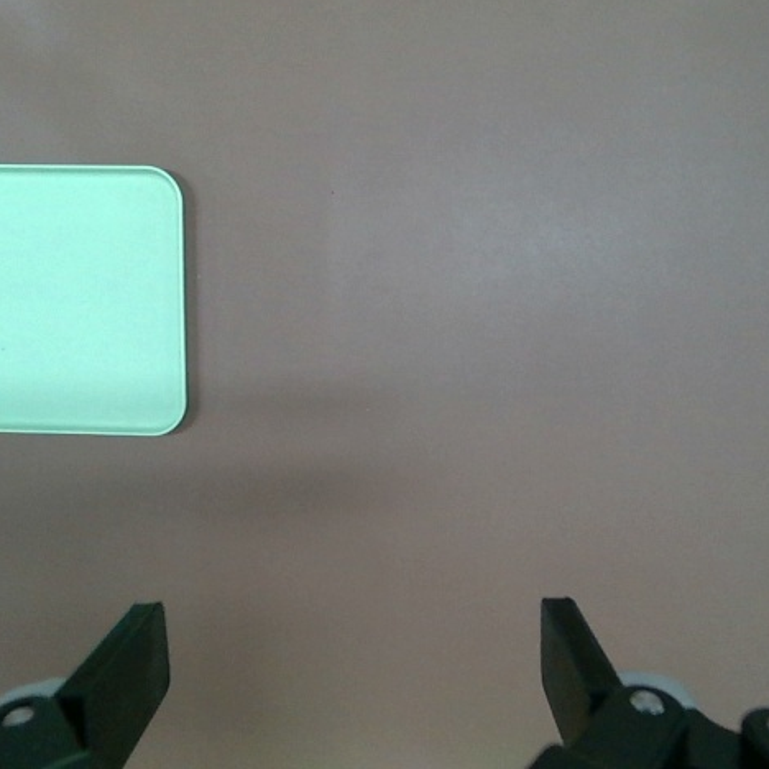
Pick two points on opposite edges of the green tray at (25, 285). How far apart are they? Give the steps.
Real size ≈ 26.5 cm
Edges: (26, 166), (26, 431)
Size in pixels = 431 - 166 = 265 px
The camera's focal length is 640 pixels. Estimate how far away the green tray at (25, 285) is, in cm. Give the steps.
Distance from the camera = focal length * real size / size in pixels = 640 * 26.5 / 265 = 64.0 cm
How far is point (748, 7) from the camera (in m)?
0.588
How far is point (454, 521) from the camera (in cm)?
65.3
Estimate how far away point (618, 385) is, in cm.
63.2
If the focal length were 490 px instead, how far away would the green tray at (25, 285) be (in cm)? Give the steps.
Distance from the camera = focal length * real size / size in pixels = 490 * 26.5 / 265 = 49.0 cm
